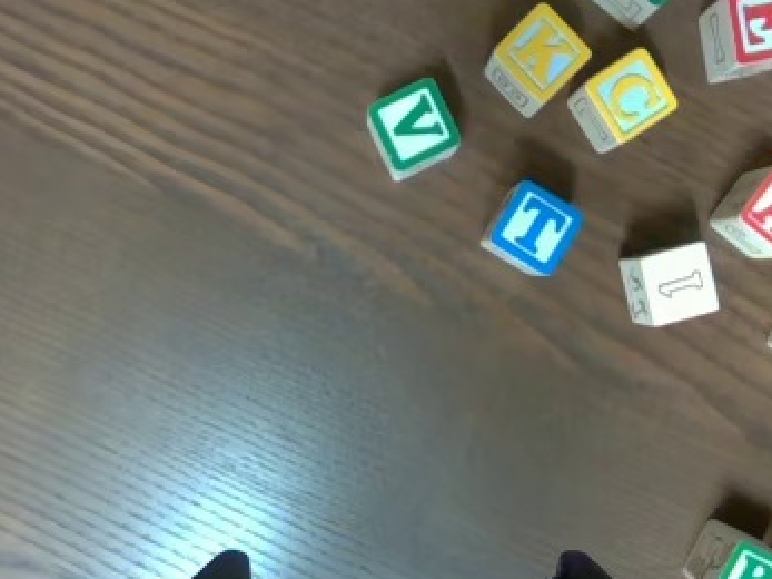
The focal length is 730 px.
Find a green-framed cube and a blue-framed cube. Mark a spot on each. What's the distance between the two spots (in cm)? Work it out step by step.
Green-framed cube: at (417, 136), depth ≈ 29.6 cm
Blue-framed cube: at (530, 237), depth ≈ 30.1 cm
Gap in the image plane ≈ 6.2 cm
Depth gap = 30.1 − 29.6 = 0.5 cm
Straight-line distance = √(gap in the image plane² + depth gap²) = √(6.2² + 0.5²) = 6.2 cm
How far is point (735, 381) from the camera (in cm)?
34.0
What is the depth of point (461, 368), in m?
0.335
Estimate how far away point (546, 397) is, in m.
0.338
